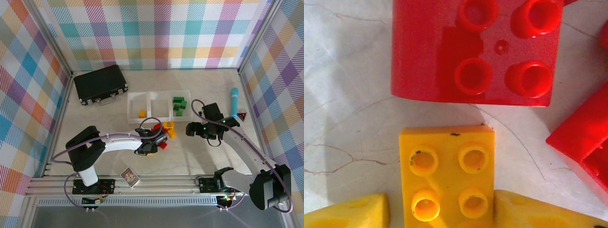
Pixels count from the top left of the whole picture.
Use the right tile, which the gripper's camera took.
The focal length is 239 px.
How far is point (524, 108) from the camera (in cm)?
8.7
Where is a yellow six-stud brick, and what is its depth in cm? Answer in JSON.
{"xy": [448, 191], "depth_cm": 7.8}
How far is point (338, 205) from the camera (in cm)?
7.6
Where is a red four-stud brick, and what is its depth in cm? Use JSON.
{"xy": [475, 42], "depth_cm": 6.1}
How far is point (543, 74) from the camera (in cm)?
6.2
